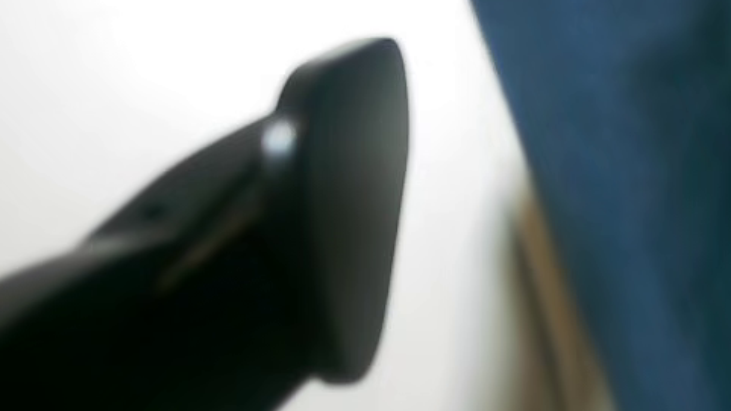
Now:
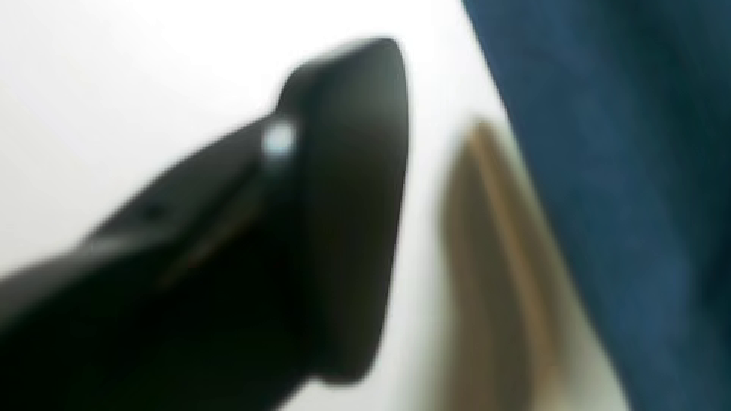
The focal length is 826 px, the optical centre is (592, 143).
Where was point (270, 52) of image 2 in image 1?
hidden
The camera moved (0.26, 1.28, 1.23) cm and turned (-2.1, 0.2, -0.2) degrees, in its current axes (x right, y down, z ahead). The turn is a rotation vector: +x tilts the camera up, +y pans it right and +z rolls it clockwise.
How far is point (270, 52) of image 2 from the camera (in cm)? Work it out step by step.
In image 1: hidden, so can't triangulate
Depth ≈ 13.2 cm
